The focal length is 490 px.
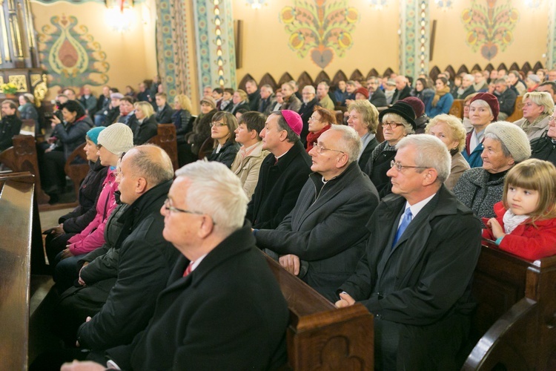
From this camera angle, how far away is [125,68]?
1379 centimetres

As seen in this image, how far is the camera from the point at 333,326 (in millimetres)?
1563

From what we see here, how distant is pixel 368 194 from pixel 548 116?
261 centimetres

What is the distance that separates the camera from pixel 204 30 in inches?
377

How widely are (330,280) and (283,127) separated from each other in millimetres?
1272

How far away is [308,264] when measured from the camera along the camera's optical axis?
2.73 meters

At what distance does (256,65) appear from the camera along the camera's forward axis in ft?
36.9

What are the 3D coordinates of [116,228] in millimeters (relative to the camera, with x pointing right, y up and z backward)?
(-919, -246, -2770)

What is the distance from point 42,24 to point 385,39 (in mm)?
8866

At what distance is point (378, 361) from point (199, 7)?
870 cm

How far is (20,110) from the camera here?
381 inches

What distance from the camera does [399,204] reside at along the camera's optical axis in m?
2.41

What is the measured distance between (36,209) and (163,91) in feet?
24.5

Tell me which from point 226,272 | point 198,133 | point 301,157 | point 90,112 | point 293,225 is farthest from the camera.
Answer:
point 90,112

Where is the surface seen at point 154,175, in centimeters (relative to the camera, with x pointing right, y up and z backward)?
(-61, 5, -242)

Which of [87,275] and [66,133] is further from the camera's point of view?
[66,133]

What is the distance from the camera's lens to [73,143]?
696 centimetres

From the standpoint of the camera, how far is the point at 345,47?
12.2 m

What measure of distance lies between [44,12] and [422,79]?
9.79 m

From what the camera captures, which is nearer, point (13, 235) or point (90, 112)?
point (13, 235)

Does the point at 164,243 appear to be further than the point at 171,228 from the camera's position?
Yes

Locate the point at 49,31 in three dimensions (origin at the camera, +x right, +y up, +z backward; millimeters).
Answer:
(-5996, 4033, -12805)

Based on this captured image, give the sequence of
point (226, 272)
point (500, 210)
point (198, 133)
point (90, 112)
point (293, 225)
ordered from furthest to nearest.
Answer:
point (90, 112) → point (198, 133) → point (293, 225) → point (500, 210) → point (226, 272)
